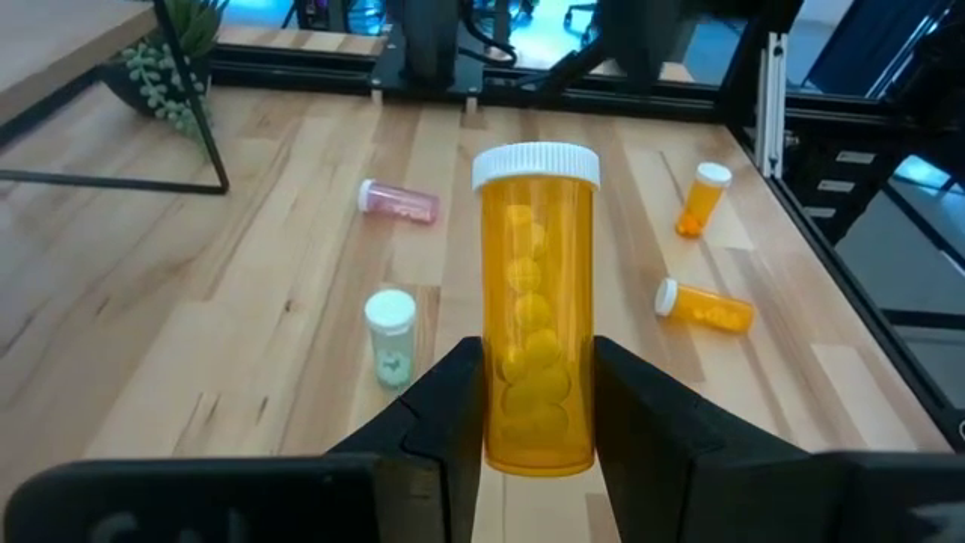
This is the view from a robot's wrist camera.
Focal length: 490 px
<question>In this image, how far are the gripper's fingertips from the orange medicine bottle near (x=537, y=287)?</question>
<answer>About 0.023 m.</answer>
